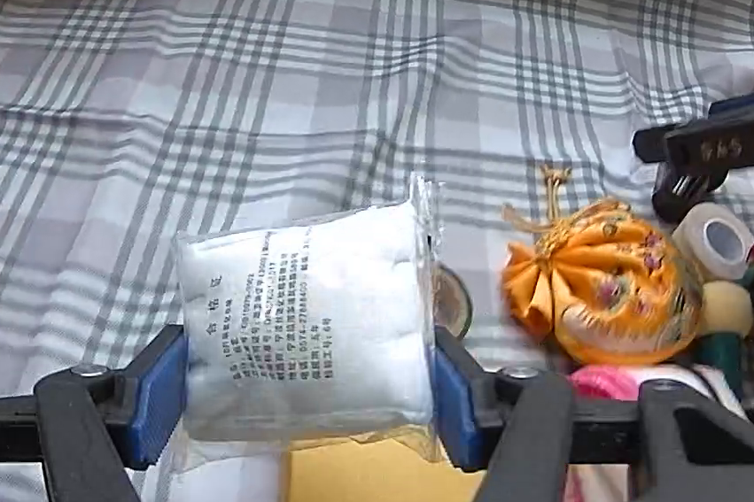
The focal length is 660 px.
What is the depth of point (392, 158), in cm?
34.1
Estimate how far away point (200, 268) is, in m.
0.149
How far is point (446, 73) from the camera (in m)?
0.388
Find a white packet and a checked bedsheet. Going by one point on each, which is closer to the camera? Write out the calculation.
White packet: at (309, 323), depth ≈ 13.3 cm
Checked bedsheet: at (305, 9), depth ≈ 42.1 cm
Depths: 13.3 < 42.1
Answer: white packet
